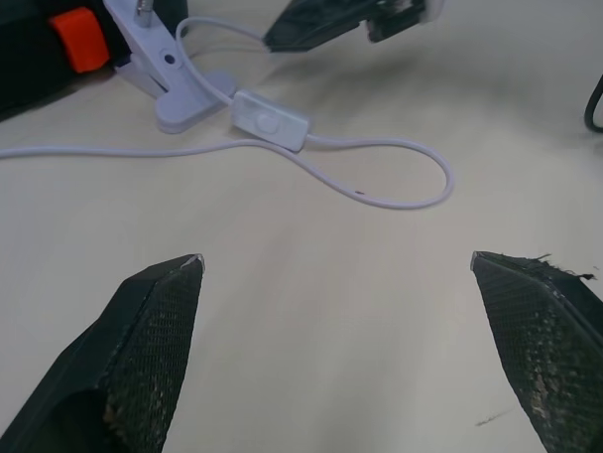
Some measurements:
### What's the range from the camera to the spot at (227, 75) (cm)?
about 31.2 centimetres

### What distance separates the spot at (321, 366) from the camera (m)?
about 0.195 metres

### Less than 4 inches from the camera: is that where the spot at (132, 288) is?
yes

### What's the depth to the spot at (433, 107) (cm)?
about 33.2 centimetres

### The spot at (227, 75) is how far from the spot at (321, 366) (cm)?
about 23.4 centimetres

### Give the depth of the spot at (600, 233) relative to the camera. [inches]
about 10.3 inches

